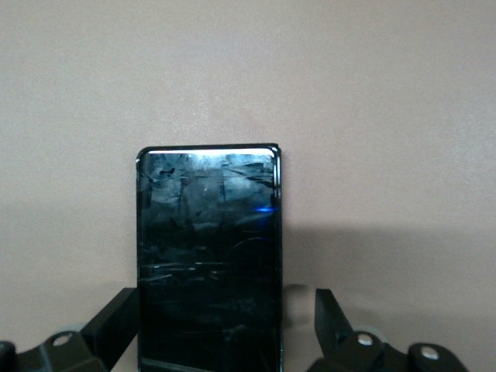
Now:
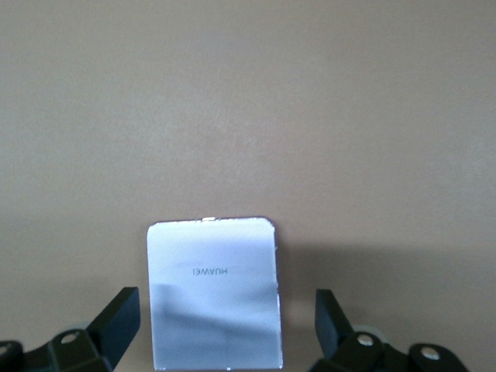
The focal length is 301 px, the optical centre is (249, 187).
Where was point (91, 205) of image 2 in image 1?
[17, 177]
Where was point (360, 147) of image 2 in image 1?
[333, 101]
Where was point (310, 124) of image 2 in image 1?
[272, 74]
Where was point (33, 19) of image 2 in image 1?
out of view
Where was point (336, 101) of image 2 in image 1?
[304, 45]
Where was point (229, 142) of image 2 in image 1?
[176, 99]
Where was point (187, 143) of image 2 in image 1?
[127, 101]
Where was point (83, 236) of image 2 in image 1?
[8, 214]
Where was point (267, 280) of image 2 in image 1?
moved
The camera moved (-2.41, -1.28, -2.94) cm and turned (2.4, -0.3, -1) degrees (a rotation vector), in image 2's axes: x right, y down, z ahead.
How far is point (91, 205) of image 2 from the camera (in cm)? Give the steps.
Match in image 1: (17, 177)
Lens distortion: small
Corrected for the turn = (17, 177) rotated by (-2.4, 0.3, 1) degrees = (20, 186)
Shift in x = 20 - 91 = -71 px
Pixels from centre = 20 - 249 = -229 px
Depth = (focal length * move right - pixels from centre * move ahead) / shift = (301 * (-2.41) - (-229) * (-2.94)) / (-71) = (-725.41 - 673.26) / (-71) = -1398.67 / (-71) = 19.7 cm
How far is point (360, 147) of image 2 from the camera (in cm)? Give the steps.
Match in image 1: (333, 101)
Lens distortion: small
Corrected for the turn = (333, 101) rotated by (-2.4, 0.3, 1) degrees = (335, 116)
Shift in y = 116 - 147 = -31 px
Pixels from centre = 116 - 187 = -71 px
Depth = (focal length * move down - pixels from centre * move ahead) / shift = (301 * (-1.28) - (-71) * (-2.94)) / (-31) = (-385.28 - 208.74) / (-31) = -594.02 / (-31) = 19.2 cm
